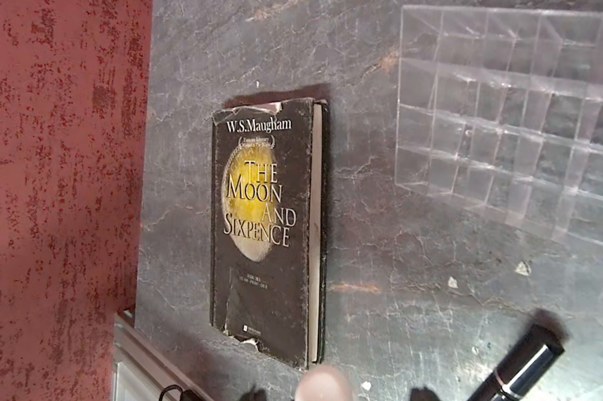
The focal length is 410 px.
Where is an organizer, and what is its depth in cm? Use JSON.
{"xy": [565, 115], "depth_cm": 23.5}
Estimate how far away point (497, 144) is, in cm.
26.0
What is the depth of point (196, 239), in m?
0.486
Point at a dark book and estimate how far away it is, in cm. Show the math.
Location: (268, 235)
Endpoints: (266, 353), (269, 104)
Span in pixels = √((269 − 266)² + (353 − 104)²) = 249 px
True span ≈ 21.3 cm
Distance from the camera = focal length × true span ÷ span in pixels = 410 × 21.3 ÷ 249 = 35.1 cm
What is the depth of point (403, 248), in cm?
30.7
